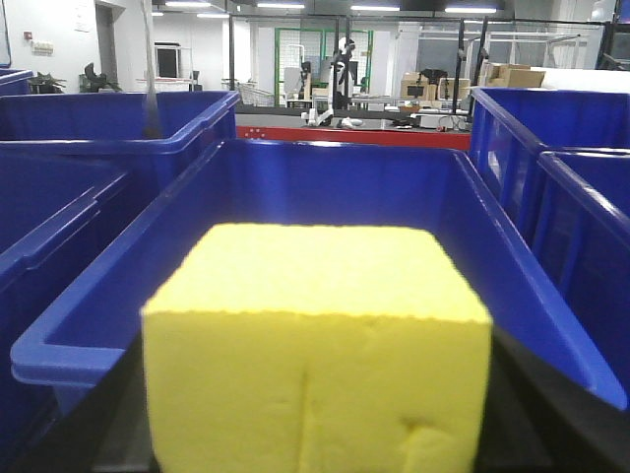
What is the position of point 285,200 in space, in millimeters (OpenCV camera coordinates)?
(-42, -30, 727)

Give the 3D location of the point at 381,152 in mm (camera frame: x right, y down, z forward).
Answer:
(95, -97, 693)

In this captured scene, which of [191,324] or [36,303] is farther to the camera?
[36,303]

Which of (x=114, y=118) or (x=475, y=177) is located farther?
(x=114, y=118)

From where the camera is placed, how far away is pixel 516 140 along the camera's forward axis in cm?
75.9

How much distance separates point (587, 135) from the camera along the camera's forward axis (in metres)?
1.023

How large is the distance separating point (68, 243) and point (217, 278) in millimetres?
434

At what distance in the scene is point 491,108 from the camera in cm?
87.8

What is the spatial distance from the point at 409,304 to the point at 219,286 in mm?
29

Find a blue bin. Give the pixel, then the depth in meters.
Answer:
(325, 188), 0.716 meters

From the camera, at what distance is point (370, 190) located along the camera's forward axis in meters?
0.711

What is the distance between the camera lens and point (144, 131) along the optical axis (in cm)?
85.8

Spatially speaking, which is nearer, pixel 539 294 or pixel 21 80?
pixel 539 294

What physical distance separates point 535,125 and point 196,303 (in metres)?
1.084

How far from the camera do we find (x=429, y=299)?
0.249 feet

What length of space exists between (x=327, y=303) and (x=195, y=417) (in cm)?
2.7

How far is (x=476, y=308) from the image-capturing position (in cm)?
7.6

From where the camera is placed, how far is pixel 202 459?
79mm
